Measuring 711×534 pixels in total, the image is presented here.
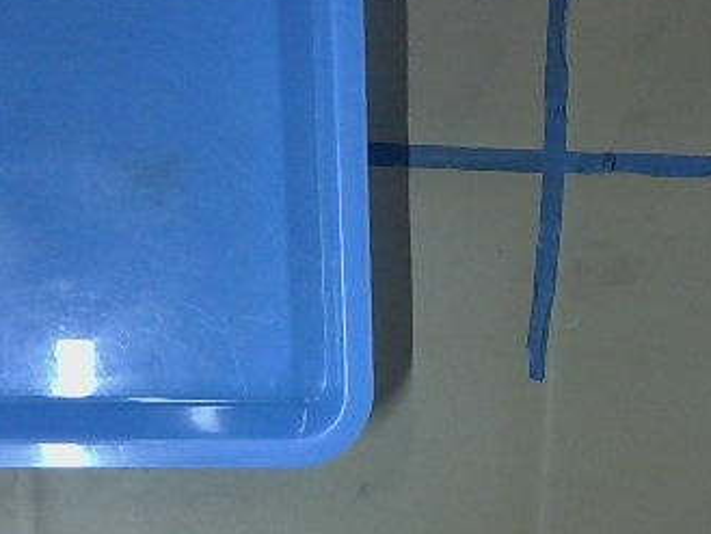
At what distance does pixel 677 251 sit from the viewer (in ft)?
1.466

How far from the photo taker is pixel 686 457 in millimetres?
461

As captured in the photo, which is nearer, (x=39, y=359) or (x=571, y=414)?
(x=571, y=414)

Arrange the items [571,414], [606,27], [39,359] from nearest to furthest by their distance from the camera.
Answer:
[606,27]
[571,414]
[39,359]

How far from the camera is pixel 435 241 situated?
46.1cm

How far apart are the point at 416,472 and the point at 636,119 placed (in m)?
0.195

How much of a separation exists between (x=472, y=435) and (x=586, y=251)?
0.338 ft

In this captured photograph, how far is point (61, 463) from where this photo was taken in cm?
47.3

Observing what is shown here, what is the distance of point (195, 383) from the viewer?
488 millimetres

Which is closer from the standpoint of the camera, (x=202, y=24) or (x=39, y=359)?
(x=202, y=24)

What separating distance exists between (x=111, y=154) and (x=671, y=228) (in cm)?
25.5

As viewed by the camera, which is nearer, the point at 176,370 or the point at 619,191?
the point at 619,191

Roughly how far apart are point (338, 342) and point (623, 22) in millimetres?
188

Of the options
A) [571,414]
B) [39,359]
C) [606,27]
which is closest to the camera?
[606,27]

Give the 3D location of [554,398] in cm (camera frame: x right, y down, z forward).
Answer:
(9.3, 6.2, 46.5)

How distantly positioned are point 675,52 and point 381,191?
0.472 ft

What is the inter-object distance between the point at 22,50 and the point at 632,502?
1.141 feet

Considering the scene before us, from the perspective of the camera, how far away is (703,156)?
0.439 meters

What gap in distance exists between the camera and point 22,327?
494 mm

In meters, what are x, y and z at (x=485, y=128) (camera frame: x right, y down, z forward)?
(0.058, -0.062, 0.450)

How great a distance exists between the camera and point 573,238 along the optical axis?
453 millimetres

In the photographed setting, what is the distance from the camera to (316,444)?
0.452 meters

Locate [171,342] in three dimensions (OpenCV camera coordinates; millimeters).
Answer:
(-85, 36, 486)
